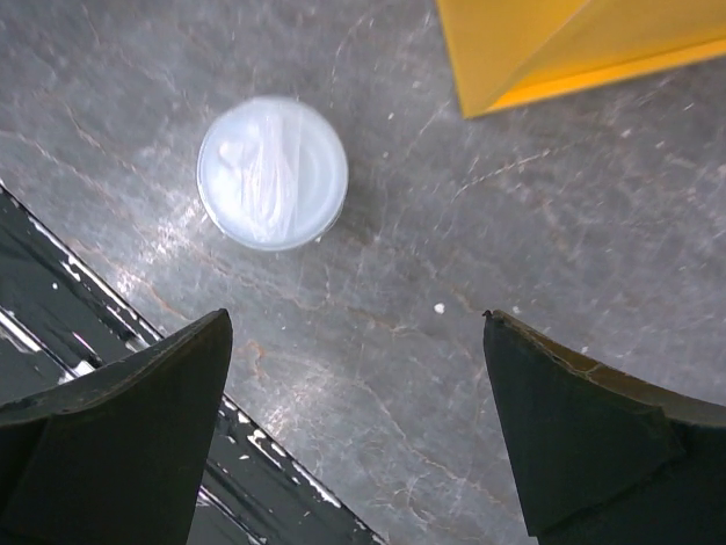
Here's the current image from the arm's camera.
distance camera to the spot at <486, 305> ... 32 cm
true distance the spot at <219, 449> to the spot at <104, 405> ... 27 cm
camera proximity the spot at <398, 220> vs the spot at <104, 405> ... the spot at <104, 405>
the spot at <219, 449> distance to camera ... 32 cm
dist the spot at <624, 62> to the spot at <486, 305> ... 18 cm
